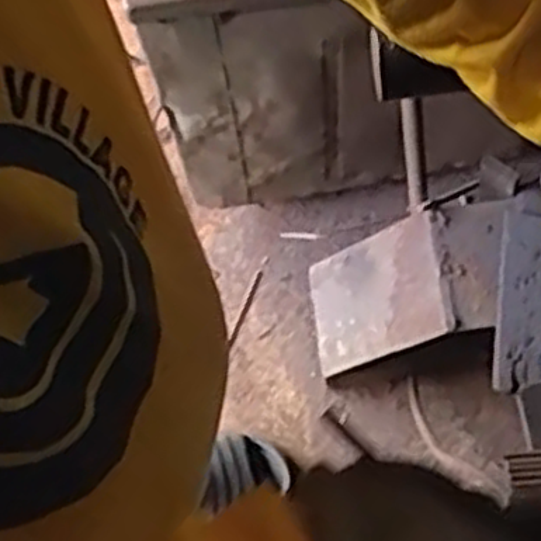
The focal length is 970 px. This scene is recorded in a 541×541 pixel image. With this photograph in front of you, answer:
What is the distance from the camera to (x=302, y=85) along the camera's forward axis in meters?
1.11

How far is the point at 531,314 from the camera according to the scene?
105.7cm

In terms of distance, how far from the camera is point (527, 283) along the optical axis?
1.07m

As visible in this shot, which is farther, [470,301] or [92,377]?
[470,301]

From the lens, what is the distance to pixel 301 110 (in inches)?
45.30

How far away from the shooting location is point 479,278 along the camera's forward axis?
1.11 meters

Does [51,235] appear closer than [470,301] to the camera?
Yes

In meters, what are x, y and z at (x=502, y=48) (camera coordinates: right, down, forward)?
(0.082, -0.079, 0.337)

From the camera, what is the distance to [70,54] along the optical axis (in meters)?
0.30

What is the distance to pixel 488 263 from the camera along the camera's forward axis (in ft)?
3.64

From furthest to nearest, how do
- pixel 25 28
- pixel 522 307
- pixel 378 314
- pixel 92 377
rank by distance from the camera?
pixel 378 314 > pixel 522 307 > pixel 92 377 > pixel 25 28

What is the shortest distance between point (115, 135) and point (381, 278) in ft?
2.91

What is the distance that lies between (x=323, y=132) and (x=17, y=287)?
0.96 meters

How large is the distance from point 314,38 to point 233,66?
0.09 metres

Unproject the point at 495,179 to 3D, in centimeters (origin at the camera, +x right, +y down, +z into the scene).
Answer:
(26.8, -10.9, 113.3)

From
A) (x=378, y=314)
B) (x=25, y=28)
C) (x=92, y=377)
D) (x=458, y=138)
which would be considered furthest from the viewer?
(x=458, y=138)

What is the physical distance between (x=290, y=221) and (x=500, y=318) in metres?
0.44

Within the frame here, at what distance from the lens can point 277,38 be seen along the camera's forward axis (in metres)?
1.02

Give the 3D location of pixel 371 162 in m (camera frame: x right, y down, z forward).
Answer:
(0.143, -0.152, 1.349)

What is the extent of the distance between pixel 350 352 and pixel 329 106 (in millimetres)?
307

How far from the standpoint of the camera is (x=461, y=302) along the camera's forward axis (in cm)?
110.4

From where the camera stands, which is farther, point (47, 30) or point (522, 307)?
point (522, 307)

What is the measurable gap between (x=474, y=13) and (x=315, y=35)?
0.70m
